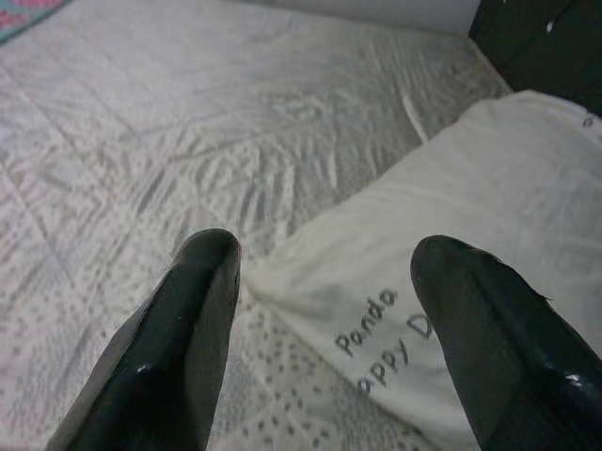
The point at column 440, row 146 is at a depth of 53.4 cm.
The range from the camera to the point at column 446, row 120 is 88.6 cm.
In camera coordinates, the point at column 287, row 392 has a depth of 39.6 cm.
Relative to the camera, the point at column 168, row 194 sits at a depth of 57.8 cm.
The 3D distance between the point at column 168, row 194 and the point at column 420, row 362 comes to 42.1 cm.
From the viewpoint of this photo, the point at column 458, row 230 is 39.7 cm away.
